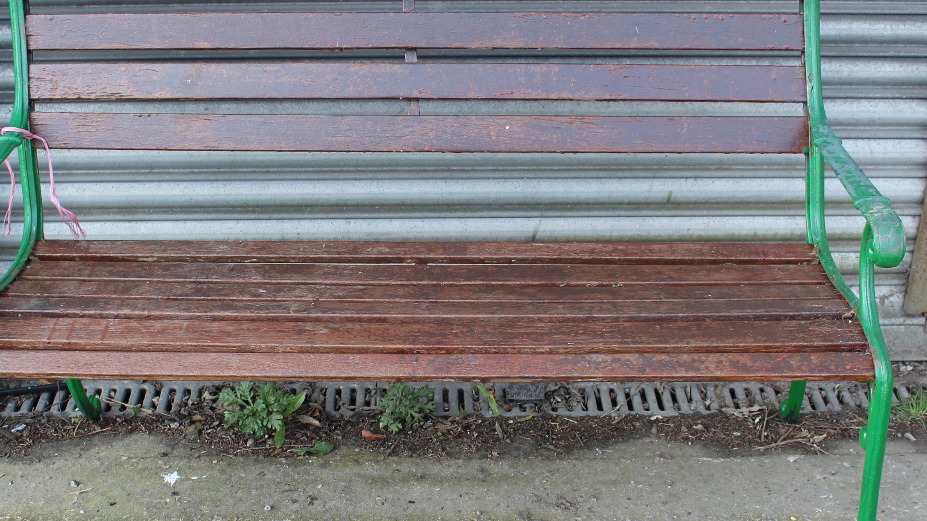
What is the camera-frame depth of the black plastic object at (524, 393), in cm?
307.6
